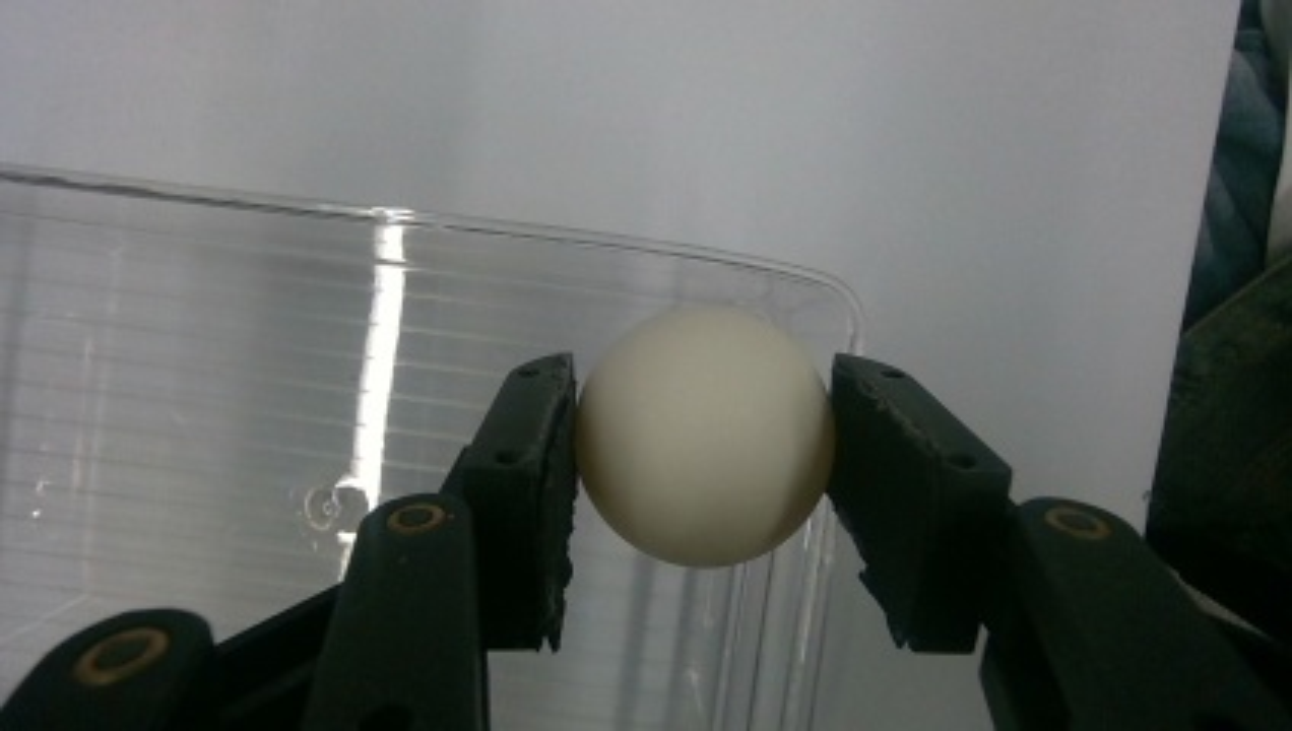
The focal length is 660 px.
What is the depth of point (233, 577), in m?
0.209
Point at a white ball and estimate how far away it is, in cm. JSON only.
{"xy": [705, 418], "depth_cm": 7.9}
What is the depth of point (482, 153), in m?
0.201
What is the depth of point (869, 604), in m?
0.213
